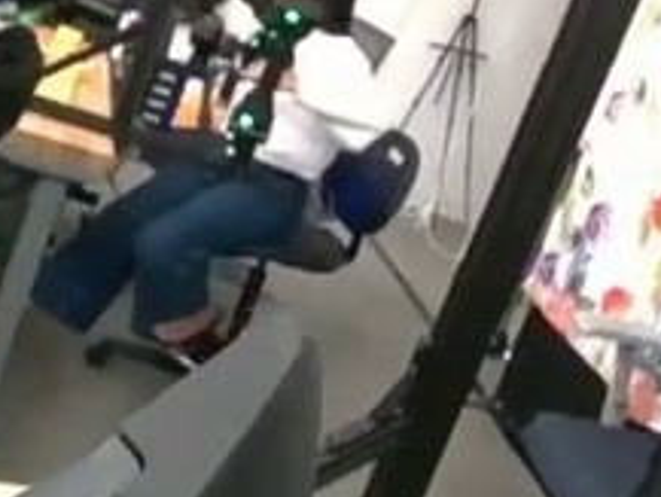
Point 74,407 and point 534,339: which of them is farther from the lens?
Point 534,339.

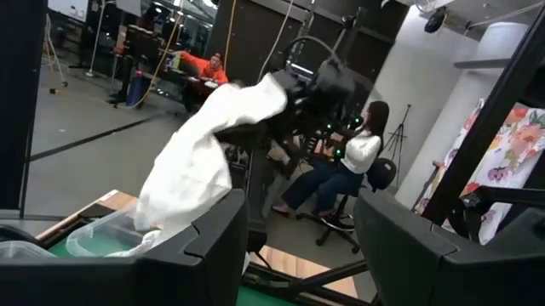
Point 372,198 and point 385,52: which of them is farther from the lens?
Point 385,52.

